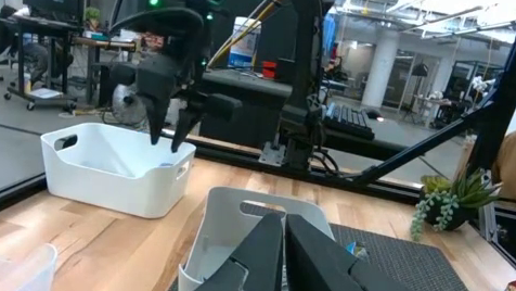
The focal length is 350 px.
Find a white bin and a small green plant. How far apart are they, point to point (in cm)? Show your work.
White bin: pixel (124, 185), depth ≈ 58.5 cm
Small green plant: pixel (468, 192), depth ≈ 76.9 cm
Difference in the image plane ≈ 69.2 cm
Depth difference = 76.9 - 58.5 = 18.4 cm
Straight-line distance = √(difference in the image plane² + depth difference²) = √(69.2² + 18.4²) = 71.6 cm
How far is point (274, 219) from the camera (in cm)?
9.8
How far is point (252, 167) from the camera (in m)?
0.949
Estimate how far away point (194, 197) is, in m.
0.709
